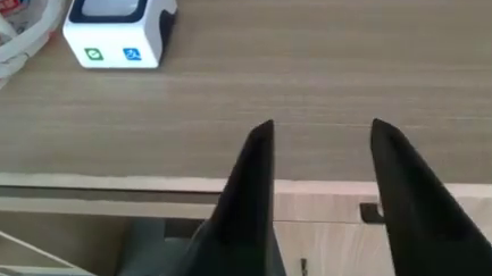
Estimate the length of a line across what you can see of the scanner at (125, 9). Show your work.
Physical size: about 12.2 cm
Opposite edges: (68, 9), (176, 9)
Size in the image = 176 - 68 = 108 px
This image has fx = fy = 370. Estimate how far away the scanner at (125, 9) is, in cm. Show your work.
Depth = focal length * physical size / size in the image = 370 * 12.2 / 108 = 41.8 cm
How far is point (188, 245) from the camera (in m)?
1.06
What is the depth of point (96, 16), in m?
0.41
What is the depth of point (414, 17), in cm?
48.4
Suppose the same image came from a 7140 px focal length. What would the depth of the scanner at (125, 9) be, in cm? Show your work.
Depth = focal length * physical size / size in the image = 7140 * 12.2 / 108 = 806.6 cm
